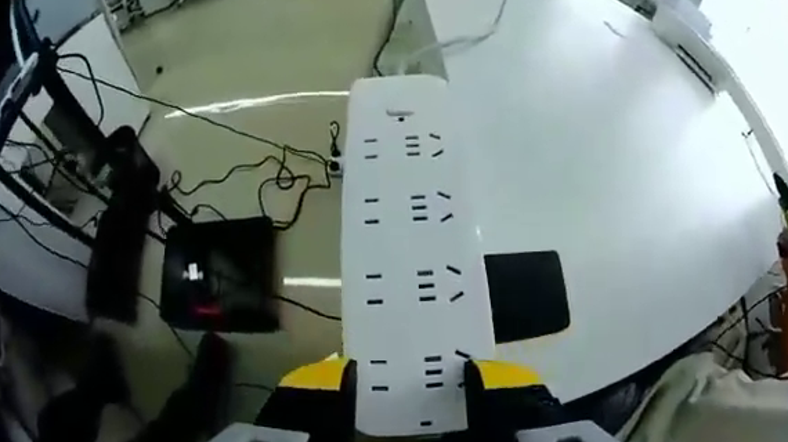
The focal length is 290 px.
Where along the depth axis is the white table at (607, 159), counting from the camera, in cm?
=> It's about 21.3 centimetres away.
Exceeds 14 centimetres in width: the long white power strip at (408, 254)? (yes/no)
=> No
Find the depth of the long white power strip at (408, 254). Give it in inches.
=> Roughly 5.7 inches from the viewpoint.
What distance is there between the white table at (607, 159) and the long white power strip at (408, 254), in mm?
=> It's about 209 millimetres.
